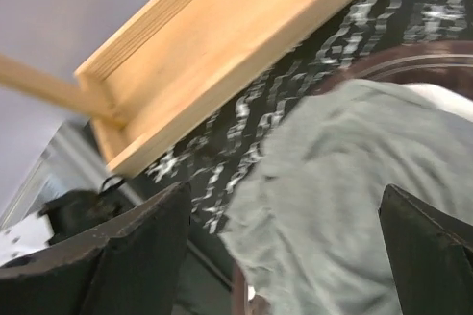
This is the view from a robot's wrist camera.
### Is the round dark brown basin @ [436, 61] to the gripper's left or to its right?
From what I can see, right.

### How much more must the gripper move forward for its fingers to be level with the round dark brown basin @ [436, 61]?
Roughly 23.8 centimetres.

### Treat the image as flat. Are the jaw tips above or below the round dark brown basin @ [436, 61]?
The jaw tips appear below the round dark brown basin @ [436, 61] in the image.

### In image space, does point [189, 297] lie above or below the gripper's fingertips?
In the image, point [189, 297] is below the gripper's fingertips.

